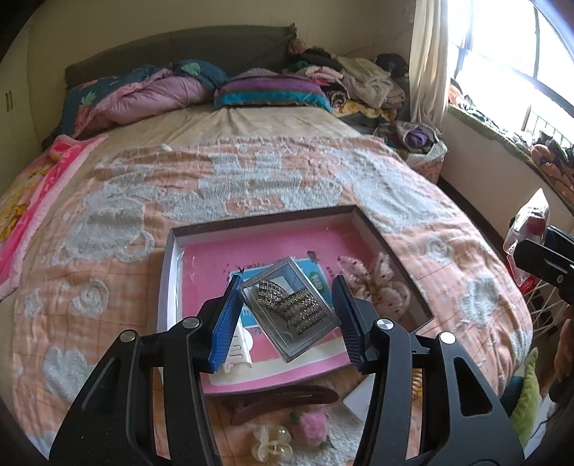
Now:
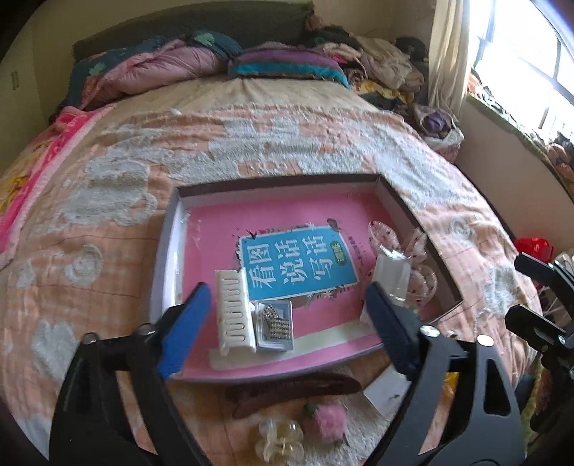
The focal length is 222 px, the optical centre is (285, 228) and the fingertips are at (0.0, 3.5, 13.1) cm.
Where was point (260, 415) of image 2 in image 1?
[254, 422]
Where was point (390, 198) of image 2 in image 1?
[365, 227]
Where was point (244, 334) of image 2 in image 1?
[241, 354]
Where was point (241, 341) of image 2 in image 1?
[240, 359]
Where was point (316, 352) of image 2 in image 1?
[300, 368]
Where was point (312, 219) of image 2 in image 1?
[293, 252]
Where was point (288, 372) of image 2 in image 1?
[276, 385]
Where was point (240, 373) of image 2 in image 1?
[235, 388]
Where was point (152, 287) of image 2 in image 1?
[157, 317]
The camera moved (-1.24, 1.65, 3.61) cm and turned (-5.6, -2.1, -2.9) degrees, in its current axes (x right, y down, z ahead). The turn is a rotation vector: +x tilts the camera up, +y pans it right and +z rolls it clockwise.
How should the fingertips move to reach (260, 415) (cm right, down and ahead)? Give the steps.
Same point in image 1: (254, 422)
Lens distortion: too large to triangulate
Estimated depth ≈ 13.7 cm
Right of the camera ≈ -2.2 cm
Down from the camera ≈ 16.0 cm
From the fingertips = (right, down, depth) - fingertips = (-2.2, 16.0, 13.7) - (0.0, 3.5, 13.1) = (-2.2, 12.5, 0.6) cm
Would closing now pinch that exact spot? no
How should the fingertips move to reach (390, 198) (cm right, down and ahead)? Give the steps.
Same point in image 1: (365, 227)
Lens distortion: too large to triangulate
Estimated depth ≈ 29.9 cm
Right of the camera ≈ 15.5 cm
Down from the camera ≈ -4.4 cm
From the fingertips = (right, down, depth) - fingertips = (15.5, -4.4, 29.9) - (0.0, 3.5, 13.1) = (15.5, -7.9, 16.8) cm
Would closing now pinch that exact spot? no
